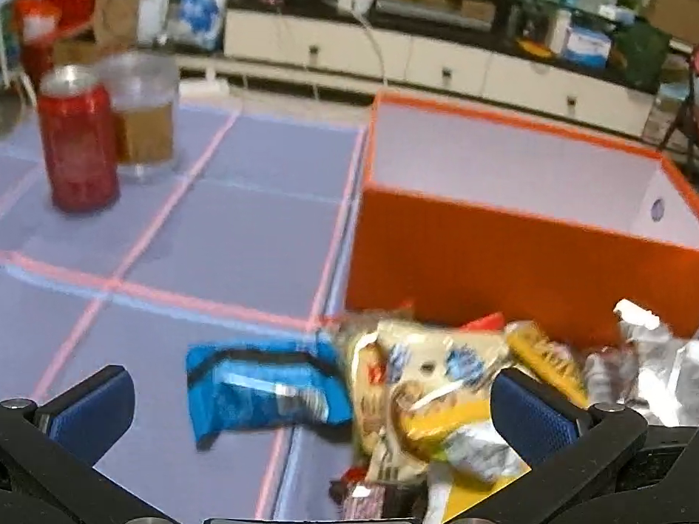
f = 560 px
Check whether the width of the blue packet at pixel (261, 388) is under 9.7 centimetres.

Yes

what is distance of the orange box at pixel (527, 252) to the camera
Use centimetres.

33 centimetres

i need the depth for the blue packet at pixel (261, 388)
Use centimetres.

29 centimetres

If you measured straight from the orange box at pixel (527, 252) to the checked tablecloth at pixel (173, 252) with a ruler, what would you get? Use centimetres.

26 centimetres

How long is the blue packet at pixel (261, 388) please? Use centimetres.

9 centimetres

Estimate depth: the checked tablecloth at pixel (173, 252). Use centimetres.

42 centimetres

